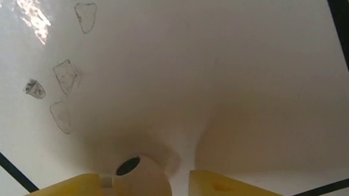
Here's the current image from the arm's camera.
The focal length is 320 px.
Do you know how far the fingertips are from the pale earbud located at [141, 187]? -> about 5 millimeters
